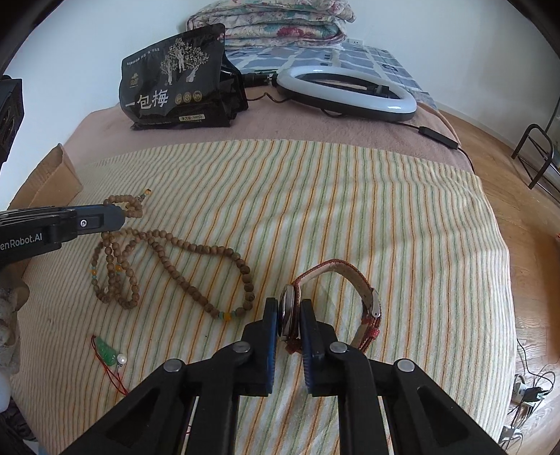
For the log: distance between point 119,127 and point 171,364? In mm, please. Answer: 511 mm
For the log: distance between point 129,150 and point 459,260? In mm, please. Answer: 450 mm
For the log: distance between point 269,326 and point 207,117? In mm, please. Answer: 289 mm
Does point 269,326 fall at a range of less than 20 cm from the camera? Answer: Yes
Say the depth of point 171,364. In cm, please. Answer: 6.0 cm
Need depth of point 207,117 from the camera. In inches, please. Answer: 10.8 in
